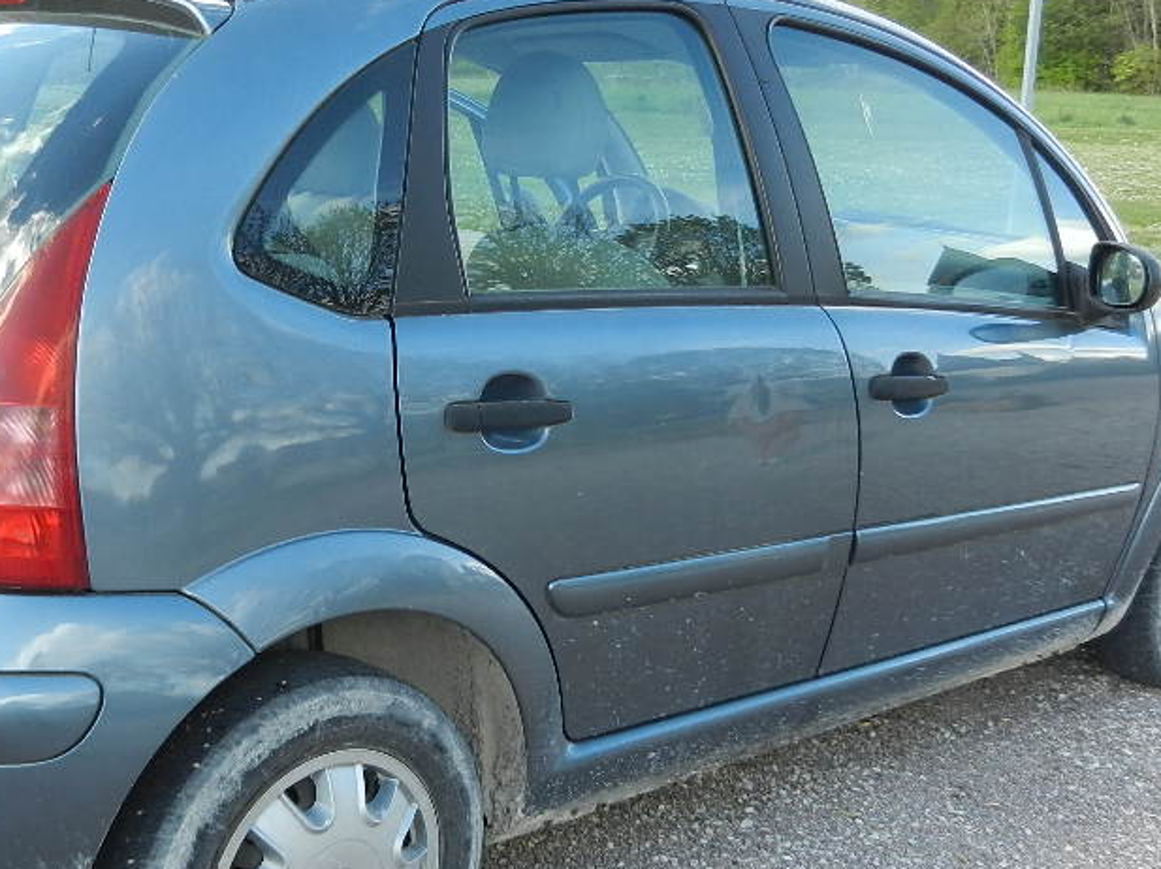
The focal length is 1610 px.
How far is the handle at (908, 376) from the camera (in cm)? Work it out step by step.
Endpoints: (869, 382), (947, 382)
True size ≈ 13.6 cm
Size in pixels = 947 − 869 = 78 px
Depth = focal length × true size / size in pixels = 1610 × 13.6 / 78 = 280.7 cm
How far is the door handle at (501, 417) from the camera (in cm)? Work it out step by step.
Endpoints: (444, 419), (572, 414)
True size ≈ 17.6 cm
Size in pixels = √((572 − 444)² + (419 − 414)²) = 128 px
Depth = focal length × true size / size in pixels = 1610 × 17.6 / 128 = 221.4 cm
